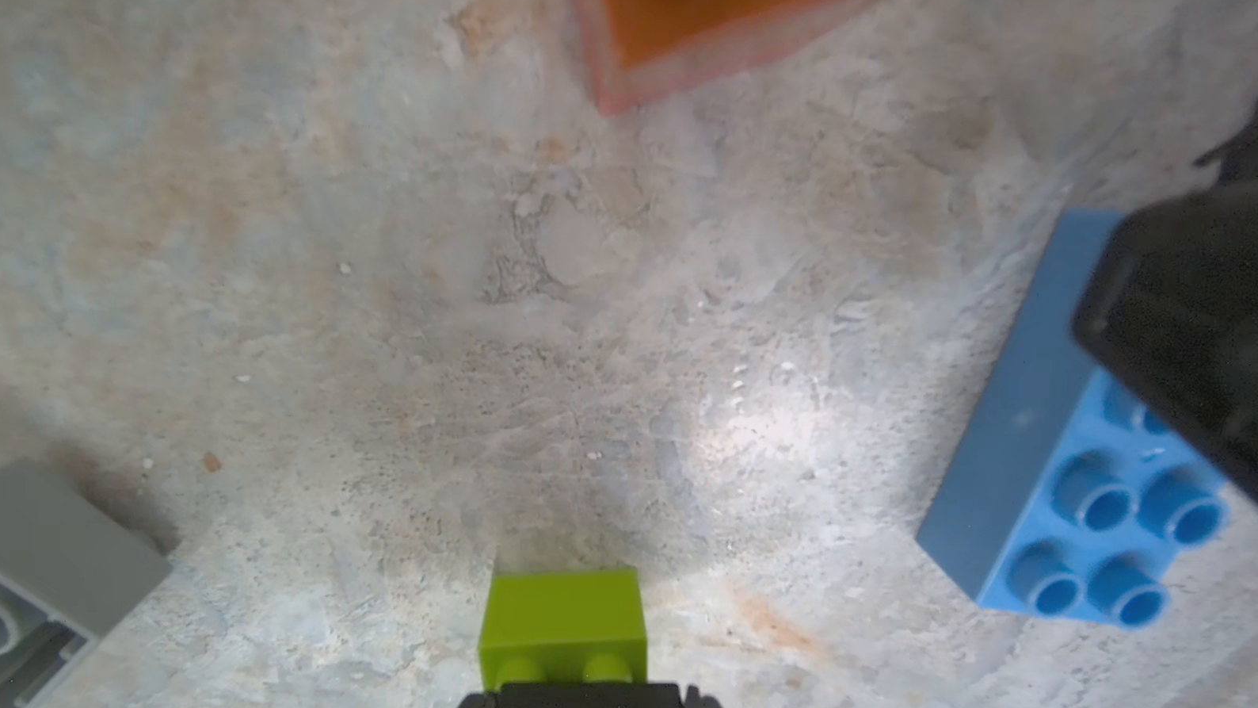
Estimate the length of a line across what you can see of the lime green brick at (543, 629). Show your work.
True size ≈ 2.9 cm
Edges: (481, 633), (644, 624)
Size in pixels = √((644 − 481)² + (633 − 624)²) = 163 px
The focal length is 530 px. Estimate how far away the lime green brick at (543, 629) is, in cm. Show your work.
Depth = focal length × true size / size in pixels = 530 × 2.9 / 163 = 9.4 cm
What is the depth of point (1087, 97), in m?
0.079
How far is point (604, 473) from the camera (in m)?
0.101
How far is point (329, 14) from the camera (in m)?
0.073
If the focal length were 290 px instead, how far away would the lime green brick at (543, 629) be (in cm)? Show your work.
Depth = focal length × true size / size in pixels = 290 × 2.9 / 163 = 5.2 cm
